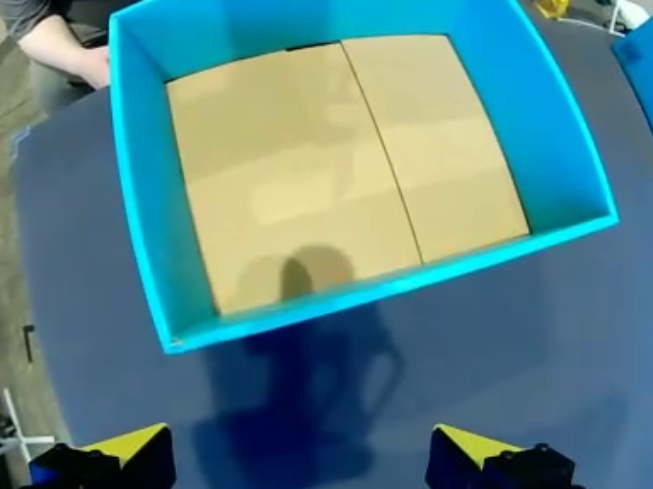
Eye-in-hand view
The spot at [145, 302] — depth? 13.3 inches.
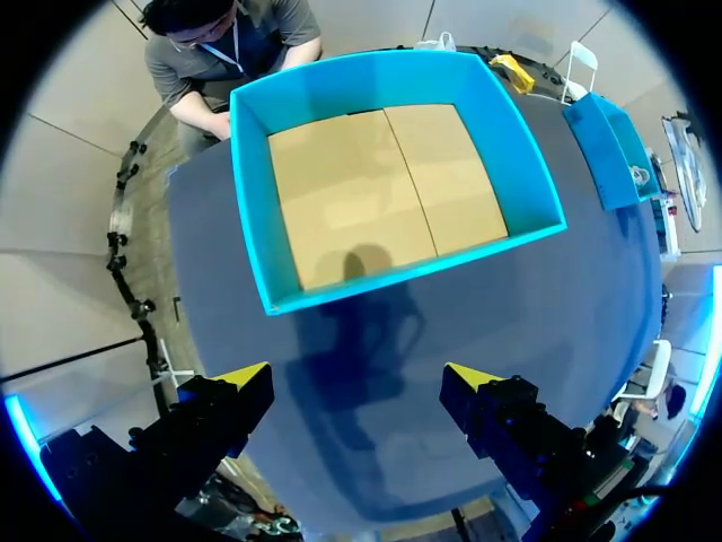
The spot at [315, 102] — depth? 11.6 inches.
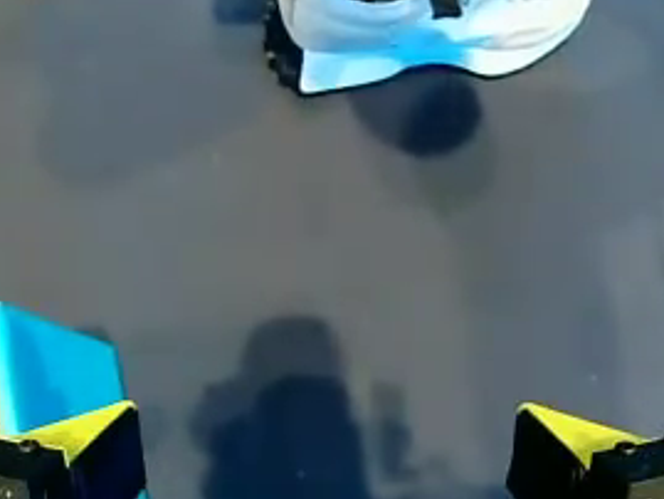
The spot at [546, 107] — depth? 15.6 inches.
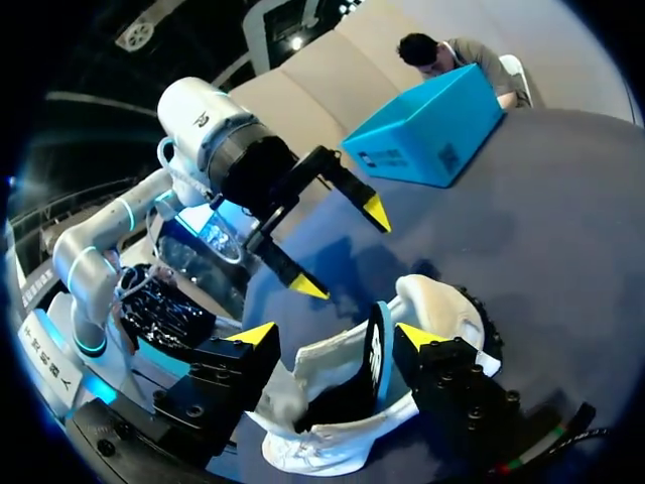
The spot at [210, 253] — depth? 82.4 inches.
